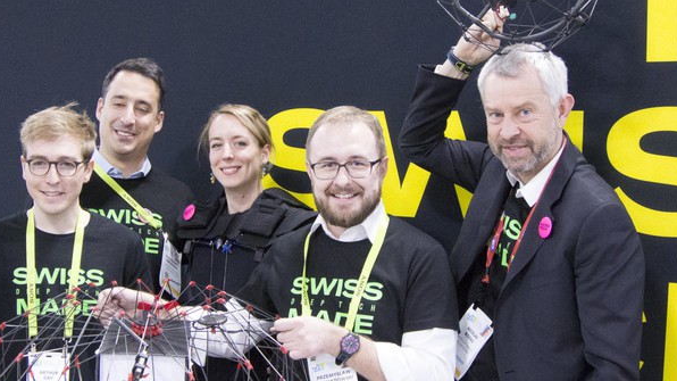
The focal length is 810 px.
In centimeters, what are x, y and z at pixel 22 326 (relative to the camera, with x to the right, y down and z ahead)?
(-81, 35, 205)

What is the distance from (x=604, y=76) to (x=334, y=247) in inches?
39.0

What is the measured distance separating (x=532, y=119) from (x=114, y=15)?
82.5 inches

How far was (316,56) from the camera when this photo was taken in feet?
9.53

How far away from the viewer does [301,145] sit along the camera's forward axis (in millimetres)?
2914

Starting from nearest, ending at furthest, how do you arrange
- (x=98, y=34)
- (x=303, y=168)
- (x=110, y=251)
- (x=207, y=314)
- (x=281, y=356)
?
1. (x=207, y=314)
2. (x=281, y=356)
3. (x=110, y=251)
4. (x=303, y=168)
5. (x=98, y=34)

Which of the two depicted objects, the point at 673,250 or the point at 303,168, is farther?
the point at 303,168

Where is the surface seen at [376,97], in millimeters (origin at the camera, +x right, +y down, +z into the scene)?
(130, -319, 2767)

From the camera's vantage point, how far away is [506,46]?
2081mm

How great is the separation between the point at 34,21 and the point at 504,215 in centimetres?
250

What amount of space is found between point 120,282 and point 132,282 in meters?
0.03

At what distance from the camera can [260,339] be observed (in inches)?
76.8

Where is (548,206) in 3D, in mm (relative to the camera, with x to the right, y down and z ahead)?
(504, 38, 1948)

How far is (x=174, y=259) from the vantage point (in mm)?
2591

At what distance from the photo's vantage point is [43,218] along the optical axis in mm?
2278

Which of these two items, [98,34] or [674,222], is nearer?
[674,222]

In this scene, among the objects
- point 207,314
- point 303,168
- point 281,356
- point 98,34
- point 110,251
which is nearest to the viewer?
point 207,314

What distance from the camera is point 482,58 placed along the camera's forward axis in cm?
220

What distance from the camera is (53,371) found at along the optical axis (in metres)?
1.99

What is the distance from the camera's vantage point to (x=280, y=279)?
2.08 metres

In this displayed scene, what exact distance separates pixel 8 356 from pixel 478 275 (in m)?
1.36

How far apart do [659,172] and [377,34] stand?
1.03m
